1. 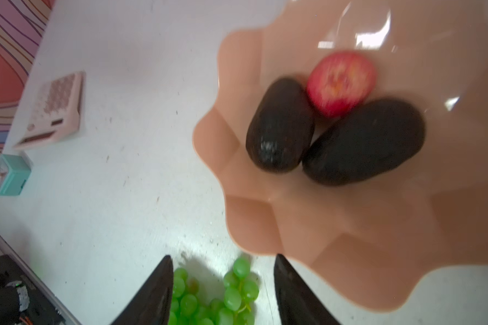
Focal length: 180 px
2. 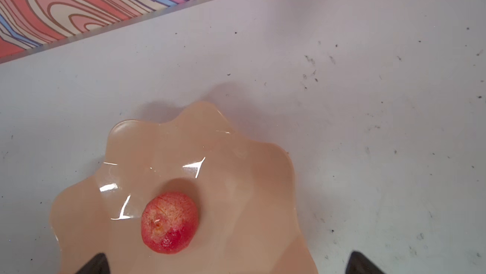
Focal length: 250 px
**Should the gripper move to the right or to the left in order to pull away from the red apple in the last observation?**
right

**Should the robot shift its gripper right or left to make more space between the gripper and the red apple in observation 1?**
left

